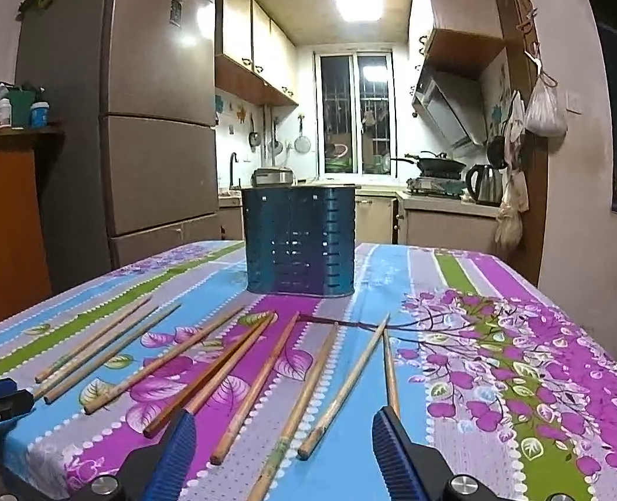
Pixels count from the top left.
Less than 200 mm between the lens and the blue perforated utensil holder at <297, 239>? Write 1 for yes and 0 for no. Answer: 0
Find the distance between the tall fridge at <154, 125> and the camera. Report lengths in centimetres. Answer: Somewhere near 100.8 cm.
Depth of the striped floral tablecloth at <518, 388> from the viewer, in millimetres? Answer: The camera is 231 mm from the striped floral tablecloth at <518, 388>.
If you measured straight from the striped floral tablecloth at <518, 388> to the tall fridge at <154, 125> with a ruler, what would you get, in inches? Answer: It comes to 44.1 in.
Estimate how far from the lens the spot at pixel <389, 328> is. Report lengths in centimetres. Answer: 35.3 cm, roughly.
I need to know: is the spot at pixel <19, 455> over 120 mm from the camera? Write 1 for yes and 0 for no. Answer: 1
